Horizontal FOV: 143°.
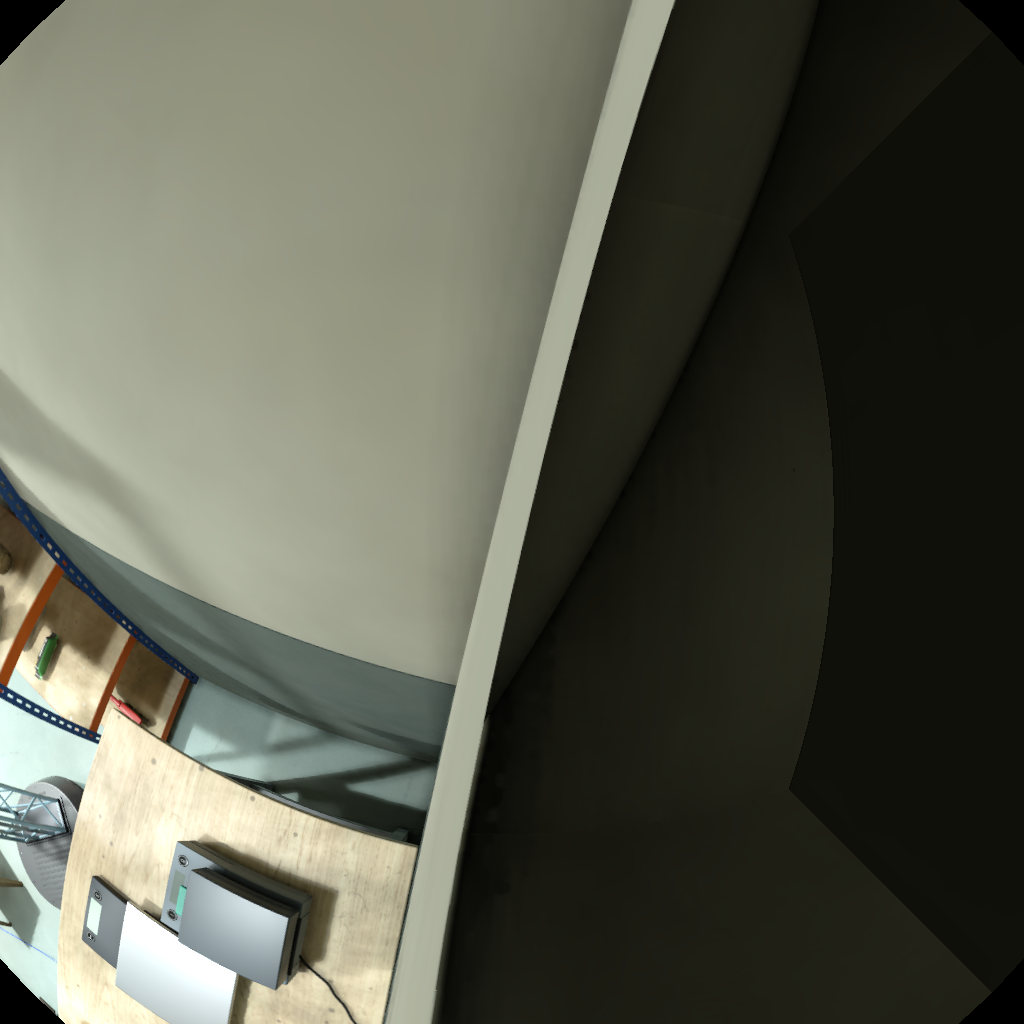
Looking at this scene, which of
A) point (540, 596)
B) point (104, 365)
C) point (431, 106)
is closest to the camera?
point (431, 106)

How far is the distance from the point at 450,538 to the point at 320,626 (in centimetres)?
27.6

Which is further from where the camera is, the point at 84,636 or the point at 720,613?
the point at 84,636

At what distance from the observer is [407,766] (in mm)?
1322

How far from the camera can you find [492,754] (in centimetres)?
71.5

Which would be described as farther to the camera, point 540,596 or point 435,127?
point 540,596

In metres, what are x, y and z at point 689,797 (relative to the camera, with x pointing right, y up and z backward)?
(0.072, -0.116, -0.127)

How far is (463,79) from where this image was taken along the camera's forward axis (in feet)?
0.266

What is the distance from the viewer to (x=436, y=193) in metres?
0.115

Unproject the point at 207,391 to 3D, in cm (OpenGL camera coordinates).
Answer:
(-18.7, 7.4, -19.6)

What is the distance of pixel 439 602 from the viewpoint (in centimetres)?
33.1

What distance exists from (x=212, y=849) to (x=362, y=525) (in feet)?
2.424

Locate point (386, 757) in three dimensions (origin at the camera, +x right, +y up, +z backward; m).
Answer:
(-0.482, -0.942, -1.327)

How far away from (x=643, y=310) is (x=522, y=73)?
170mm

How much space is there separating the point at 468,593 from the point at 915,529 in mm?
286

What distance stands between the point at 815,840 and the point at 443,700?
1.871ft

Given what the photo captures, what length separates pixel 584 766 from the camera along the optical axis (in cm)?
24.9

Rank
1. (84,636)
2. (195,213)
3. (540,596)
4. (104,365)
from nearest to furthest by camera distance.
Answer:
(195,213) → (104,365) → (540,596) → (84,636)

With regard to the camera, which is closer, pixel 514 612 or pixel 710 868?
pixel 710 868

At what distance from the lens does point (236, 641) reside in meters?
0.597

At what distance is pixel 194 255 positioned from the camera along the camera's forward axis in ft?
0.430

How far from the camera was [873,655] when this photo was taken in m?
0.072

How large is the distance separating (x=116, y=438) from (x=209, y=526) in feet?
0.421
